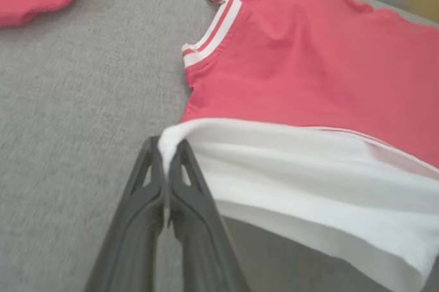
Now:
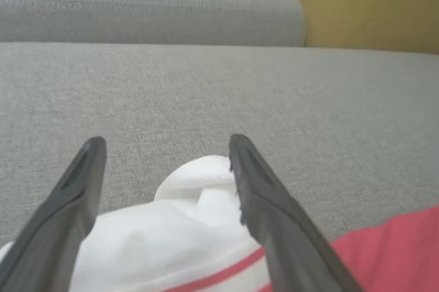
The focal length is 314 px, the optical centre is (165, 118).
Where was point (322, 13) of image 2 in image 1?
[426, 3]
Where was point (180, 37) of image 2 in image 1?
out of view
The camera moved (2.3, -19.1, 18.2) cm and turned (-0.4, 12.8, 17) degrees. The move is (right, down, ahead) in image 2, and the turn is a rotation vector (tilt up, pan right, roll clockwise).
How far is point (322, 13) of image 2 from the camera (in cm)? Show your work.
Same point in image 1: (426, 3)
Lens distortion: too large to triangulate
Depth by eye ≈ 57.2 cm
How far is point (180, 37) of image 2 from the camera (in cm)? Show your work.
Same point in image 1: out of view, so can't triangulate
Depth by eye ≈ 45.8 cm
